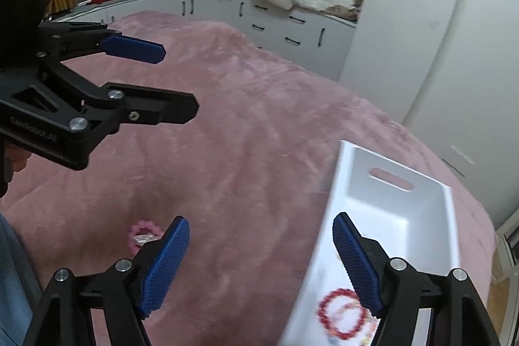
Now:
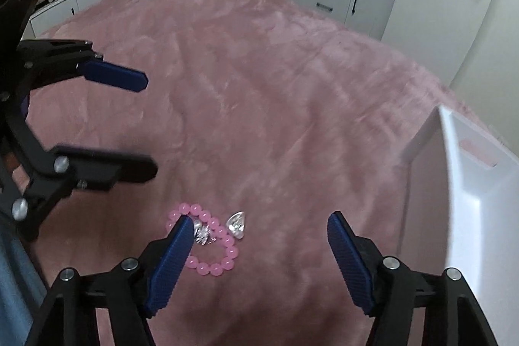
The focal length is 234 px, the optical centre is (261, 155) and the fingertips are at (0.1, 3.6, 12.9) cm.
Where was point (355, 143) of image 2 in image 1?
[277, 175]
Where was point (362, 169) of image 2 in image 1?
[279, 197]
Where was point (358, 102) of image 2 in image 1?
[288, 139]
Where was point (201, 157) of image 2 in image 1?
[156, 187]
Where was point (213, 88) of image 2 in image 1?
[169, 131]
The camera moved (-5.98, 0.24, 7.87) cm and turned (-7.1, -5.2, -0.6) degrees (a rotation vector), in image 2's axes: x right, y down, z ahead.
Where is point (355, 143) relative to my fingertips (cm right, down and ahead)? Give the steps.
In image 1: (277, 175)
Lens distortion: too large to triangulate
Estimated depth: about 27.5 cm
Right of the camera: about 11.7 cm
Down from the camera: about -1.5 cm
Offset = (right, down, depth) - fingertips = (11.7, -1.5, 27.5) - (0.1, 3.6, 12.9) = (11.6, -5.1, 14.6) cm
Is that point where the fingertips would close? no
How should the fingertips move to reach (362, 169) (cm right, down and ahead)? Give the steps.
In image 1: (279, 197)
Lens distortion: too large to triangulate
Estimated depth: about 25.4 cm
Right of the camera: about 11.6 cm
Down from the camera: about 1.6 cm
Offset = (right, down, depth) - fingertips = (11.6, 1.6, 25.4) - (0.1, 3.6, 12.9) = (11.5, -2.0, 12.5) cm
Is that point where the fingertips would close? no
